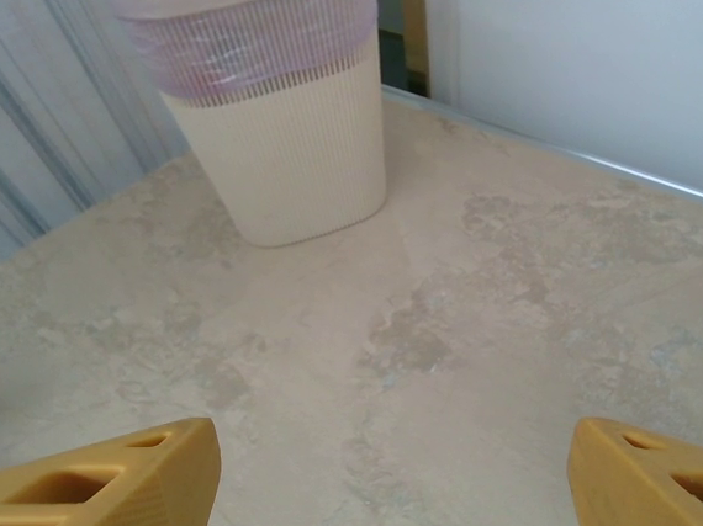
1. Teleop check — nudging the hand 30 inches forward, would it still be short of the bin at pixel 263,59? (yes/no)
no
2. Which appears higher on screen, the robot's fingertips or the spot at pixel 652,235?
the spot at pixel 652,235
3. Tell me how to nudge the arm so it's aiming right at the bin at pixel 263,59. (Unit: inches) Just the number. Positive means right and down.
(-5, -2)
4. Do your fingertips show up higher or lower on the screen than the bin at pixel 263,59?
lower
